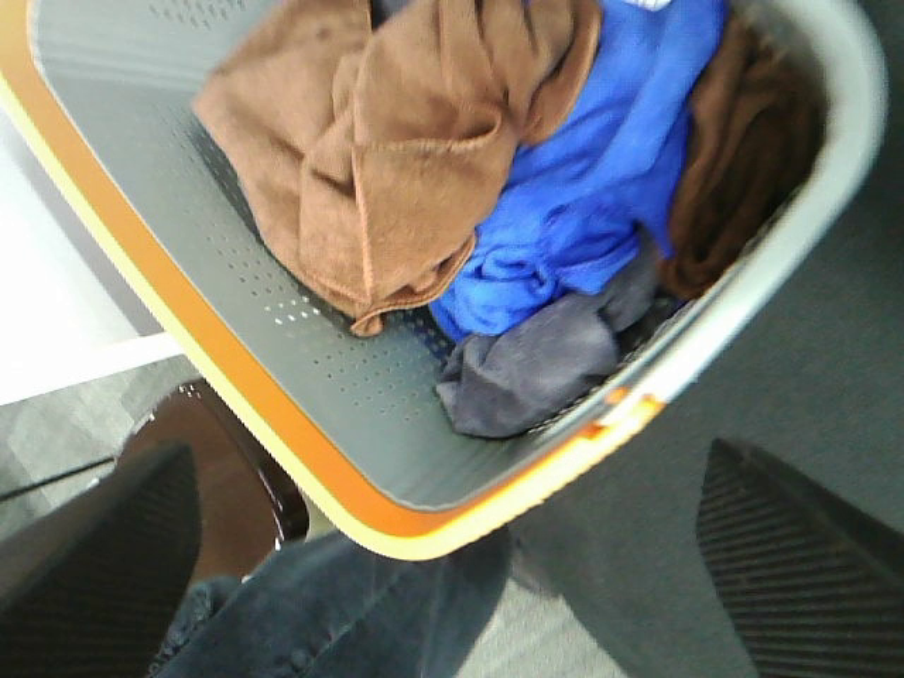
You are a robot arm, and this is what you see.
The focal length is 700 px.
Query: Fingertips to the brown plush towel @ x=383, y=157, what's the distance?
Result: 216 mm
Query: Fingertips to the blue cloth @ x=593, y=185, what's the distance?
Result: 214 mm
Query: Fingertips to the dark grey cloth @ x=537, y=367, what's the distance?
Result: 211 mm
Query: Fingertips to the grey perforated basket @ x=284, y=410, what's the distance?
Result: 192 mm
